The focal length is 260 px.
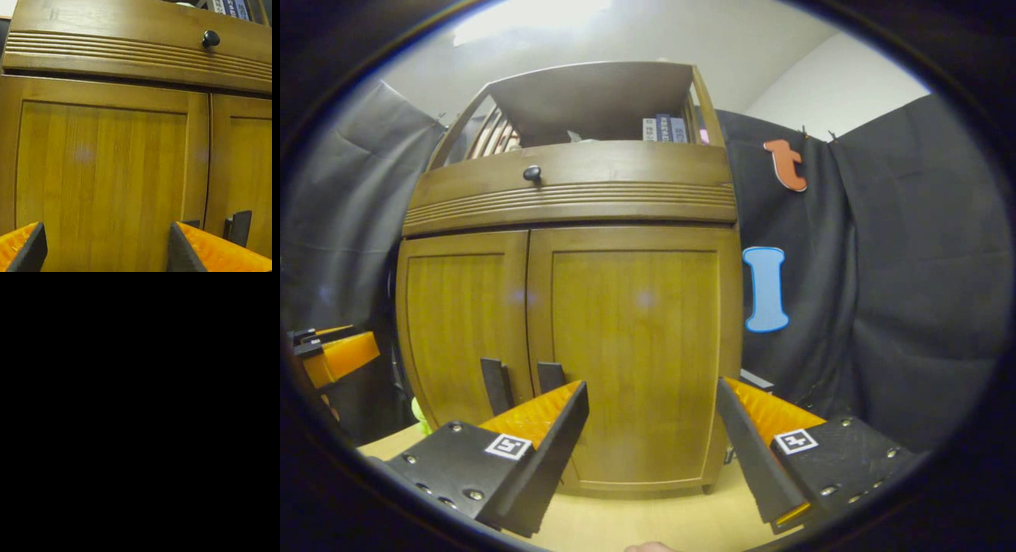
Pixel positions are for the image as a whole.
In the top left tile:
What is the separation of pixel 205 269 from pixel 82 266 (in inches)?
8.69

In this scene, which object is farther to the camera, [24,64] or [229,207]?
[229,207]

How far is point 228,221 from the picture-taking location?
1.005 ft

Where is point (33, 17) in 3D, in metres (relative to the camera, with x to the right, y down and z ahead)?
(-0.125, -0.165, 0.264)

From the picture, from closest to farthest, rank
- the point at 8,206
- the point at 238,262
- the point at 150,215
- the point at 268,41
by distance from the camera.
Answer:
the point at 238,262 < the point at 8,206 < the point at 150,215 < the point at 268,41

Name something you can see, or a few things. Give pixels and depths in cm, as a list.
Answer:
- dark upright handle [237,227]: 28.9 cm
- round black knob [210,38]: 30.6 cm
- wooden shoe cabinet [158,51]: 30.1 cm

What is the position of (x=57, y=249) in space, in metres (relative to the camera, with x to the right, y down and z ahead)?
(-0.086, 0.152, 0.257)

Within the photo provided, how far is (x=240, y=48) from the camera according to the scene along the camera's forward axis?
1.112ft

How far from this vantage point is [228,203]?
317 millimetres

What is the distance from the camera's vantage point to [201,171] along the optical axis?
12.16 inches

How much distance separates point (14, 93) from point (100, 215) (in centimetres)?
18.0

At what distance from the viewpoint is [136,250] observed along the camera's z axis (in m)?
0.28

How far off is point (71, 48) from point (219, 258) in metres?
0.27

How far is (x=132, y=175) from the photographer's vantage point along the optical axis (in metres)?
0.29

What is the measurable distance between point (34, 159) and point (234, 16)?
605mm

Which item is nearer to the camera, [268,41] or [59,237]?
[59,237]

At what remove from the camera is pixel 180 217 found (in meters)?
0.30

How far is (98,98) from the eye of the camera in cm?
27.5
